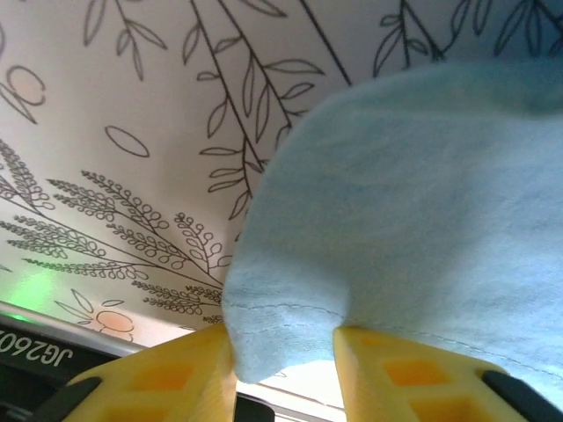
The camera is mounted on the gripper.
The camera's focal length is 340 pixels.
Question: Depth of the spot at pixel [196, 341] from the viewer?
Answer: 0.078 meters

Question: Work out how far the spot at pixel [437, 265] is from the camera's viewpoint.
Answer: 0.069 meters

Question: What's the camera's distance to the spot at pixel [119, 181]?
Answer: 0.065 meters

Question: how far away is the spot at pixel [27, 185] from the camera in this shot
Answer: 0.067 meters

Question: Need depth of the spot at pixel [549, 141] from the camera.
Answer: 0.052 meters

